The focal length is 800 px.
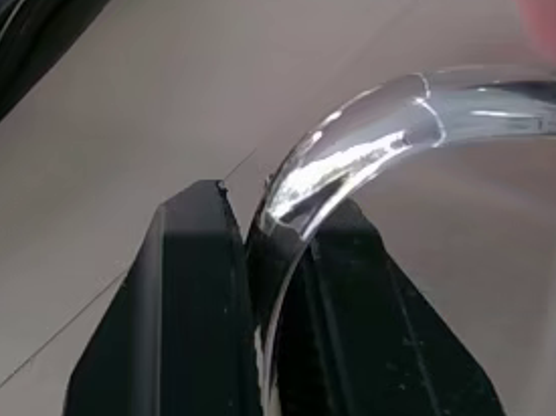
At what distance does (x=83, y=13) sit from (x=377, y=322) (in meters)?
0.341

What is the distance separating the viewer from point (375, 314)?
0.072 meters

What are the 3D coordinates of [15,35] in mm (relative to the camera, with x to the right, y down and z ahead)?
(-107, -71, 318)

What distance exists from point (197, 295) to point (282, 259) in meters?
0.012

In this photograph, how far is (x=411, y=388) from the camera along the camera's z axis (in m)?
0.067

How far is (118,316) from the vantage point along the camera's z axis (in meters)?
0.072

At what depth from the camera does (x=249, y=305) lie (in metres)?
0.071

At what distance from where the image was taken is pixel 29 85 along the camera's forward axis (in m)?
0.321

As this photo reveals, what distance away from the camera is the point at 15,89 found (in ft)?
1.033

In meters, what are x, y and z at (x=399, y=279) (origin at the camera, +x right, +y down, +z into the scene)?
(0.011, 0.006, 0.077)

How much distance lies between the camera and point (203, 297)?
7.0 centimetres

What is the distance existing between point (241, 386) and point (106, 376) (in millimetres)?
12

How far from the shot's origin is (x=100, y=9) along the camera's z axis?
15.32 inches

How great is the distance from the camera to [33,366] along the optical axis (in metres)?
0.200

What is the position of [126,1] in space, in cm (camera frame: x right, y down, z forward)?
(-7.5, -10.4, 39.3)
